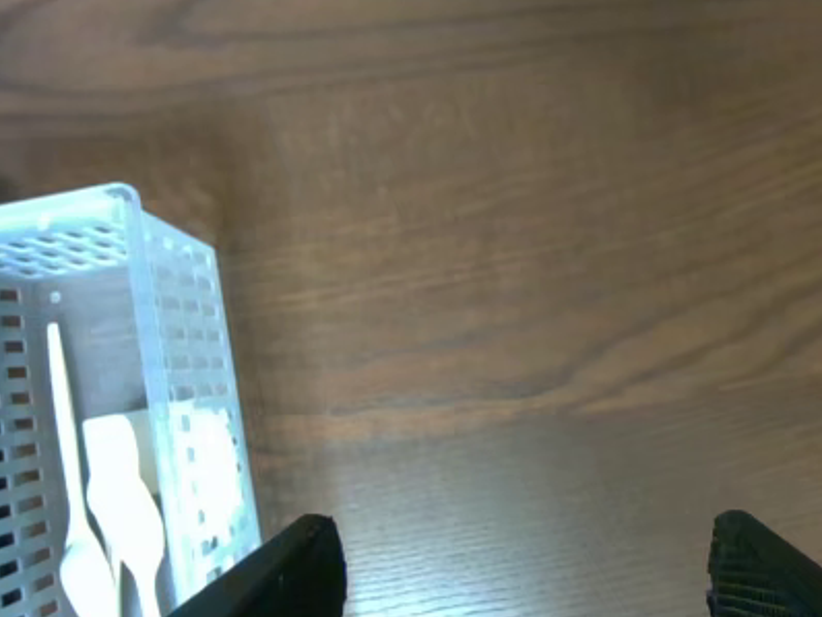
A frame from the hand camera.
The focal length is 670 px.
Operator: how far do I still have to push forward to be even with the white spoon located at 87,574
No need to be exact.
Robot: 7 in
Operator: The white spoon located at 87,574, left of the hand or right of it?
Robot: left
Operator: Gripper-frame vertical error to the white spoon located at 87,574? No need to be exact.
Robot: 7 in down
